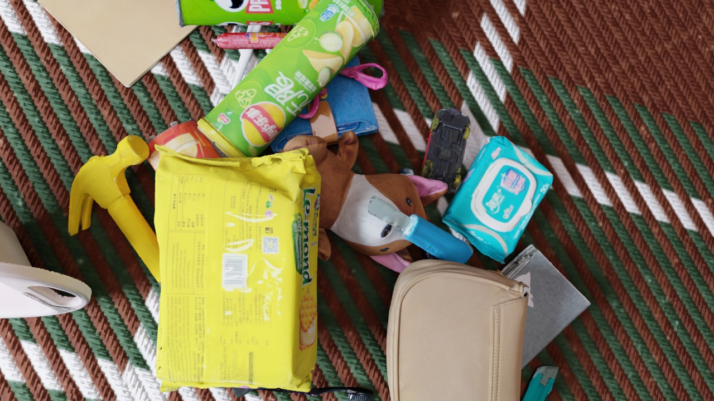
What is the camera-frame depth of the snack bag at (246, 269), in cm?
49.2
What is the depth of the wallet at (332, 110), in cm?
61.4
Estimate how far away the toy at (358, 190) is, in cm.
56.4
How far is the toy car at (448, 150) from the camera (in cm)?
63.0
